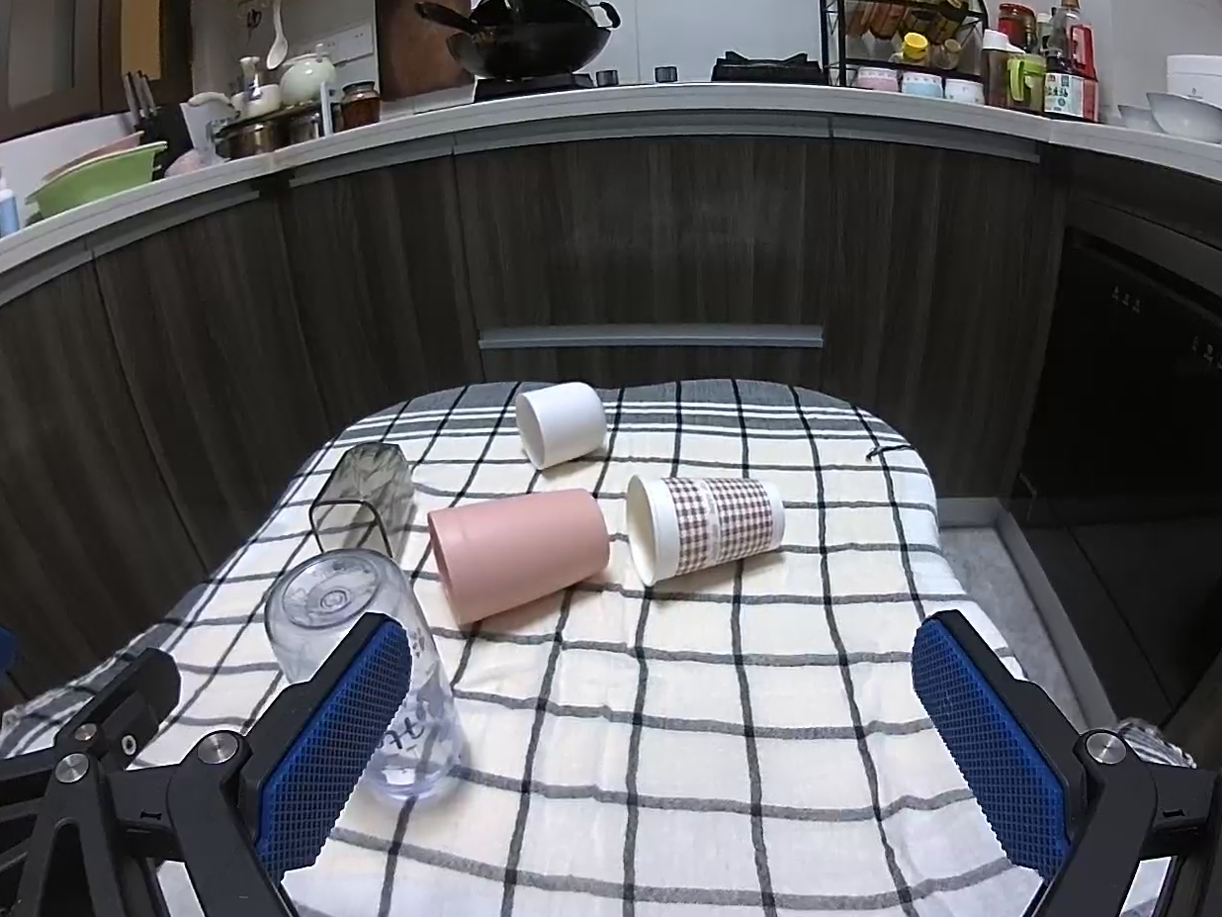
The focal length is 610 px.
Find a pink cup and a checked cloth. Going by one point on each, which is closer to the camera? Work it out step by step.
Pink cup: pixel (505, 556), depth ≈ 34.2 cm
Checked cloth: pixel (709, 824), depth ≈ 24.1 cm
Depths: 24.1 < 34.2
Answer: checked cloth
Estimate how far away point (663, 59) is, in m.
1.210
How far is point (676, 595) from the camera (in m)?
0.383
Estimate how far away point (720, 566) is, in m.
0.405
